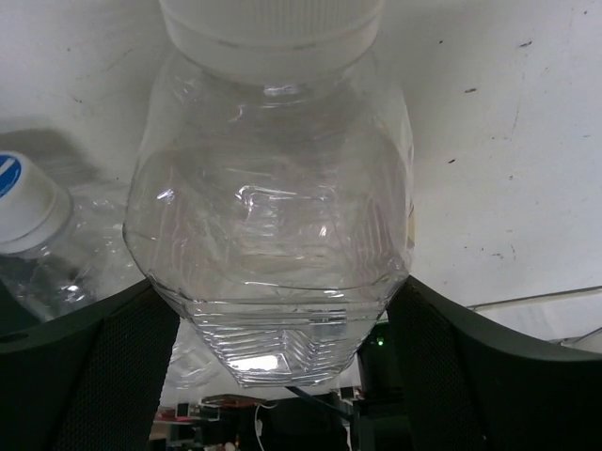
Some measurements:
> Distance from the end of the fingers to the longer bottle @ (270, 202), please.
The longer bottle @ (270, 202) is 37mm away.
